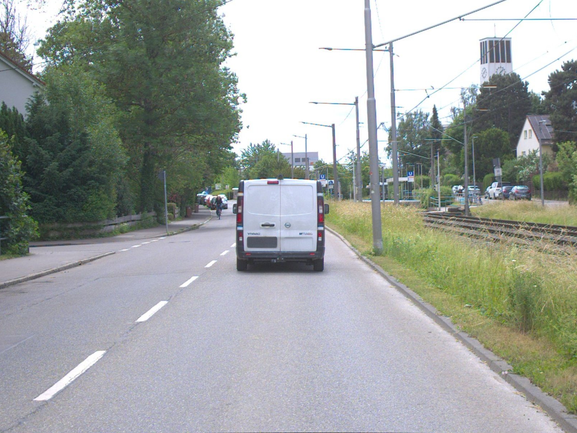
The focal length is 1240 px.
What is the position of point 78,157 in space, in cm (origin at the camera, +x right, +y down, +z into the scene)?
(-920, -257, 5415)

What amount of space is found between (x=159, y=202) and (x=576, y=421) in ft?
209

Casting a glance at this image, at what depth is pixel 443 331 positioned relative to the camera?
47.2ft

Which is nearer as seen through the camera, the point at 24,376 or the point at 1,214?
the point at 24,376

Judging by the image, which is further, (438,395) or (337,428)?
(438,395)

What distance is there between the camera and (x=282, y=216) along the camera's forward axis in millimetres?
24684

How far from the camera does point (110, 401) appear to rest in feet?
30.7

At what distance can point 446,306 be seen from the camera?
16.5 meters

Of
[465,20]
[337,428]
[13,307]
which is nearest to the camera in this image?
[337,428]

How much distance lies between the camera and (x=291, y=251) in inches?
972

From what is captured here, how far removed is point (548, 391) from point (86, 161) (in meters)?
45.9

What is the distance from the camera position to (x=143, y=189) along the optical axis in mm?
66331

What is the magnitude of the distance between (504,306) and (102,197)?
136 feet

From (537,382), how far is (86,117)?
4775cm

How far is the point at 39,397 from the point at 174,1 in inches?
2417

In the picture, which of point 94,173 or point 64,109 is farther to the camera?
point 64,109

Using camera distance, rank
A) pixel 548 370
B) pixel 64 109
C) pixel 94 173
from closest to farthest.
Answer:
pixel 548 370 < pixel 94 173 < pixel 64 109

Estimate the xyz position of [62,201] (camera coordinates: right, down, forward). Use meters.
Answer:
(-9.74, -0.65, 53.45)

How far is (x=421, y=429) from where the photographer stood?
831cm

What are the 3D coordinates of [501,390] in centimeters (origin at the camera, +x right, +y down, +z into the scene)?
(172, 140, 999)

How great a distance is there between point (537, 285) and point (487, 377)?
259 centimetres

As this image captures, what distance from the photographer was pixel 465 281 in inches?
713

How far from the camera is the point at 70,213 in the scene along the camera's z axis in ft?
176
